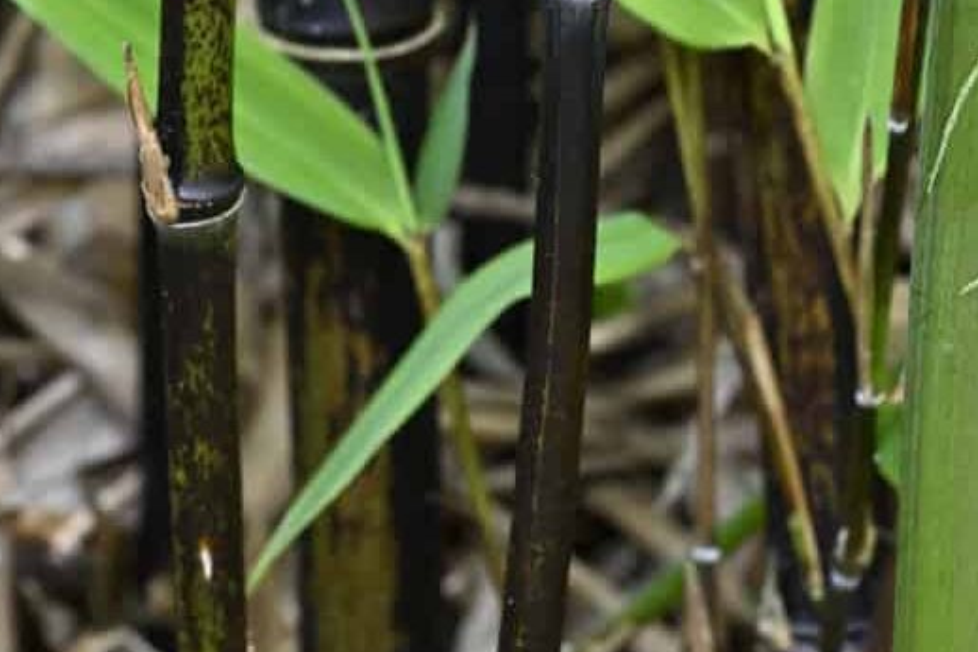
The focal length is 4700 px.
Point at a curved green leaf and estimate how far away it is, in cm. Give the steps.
Location: (446, 354)
Opposite edges: (252, 562), (640, 212)
Size in pixels = sqrt((640 - 252)^2 + (562 - 212)^2) = 523 px
Physical size ≈ 8.1 cm
Depth = focal length * physical size / size in pixels = 4700 * 8.1 / 523 = 72.8 cm
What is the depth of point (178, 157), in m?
0.66
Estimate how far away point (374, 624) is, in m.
0.86
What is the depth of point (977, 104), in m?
0.63
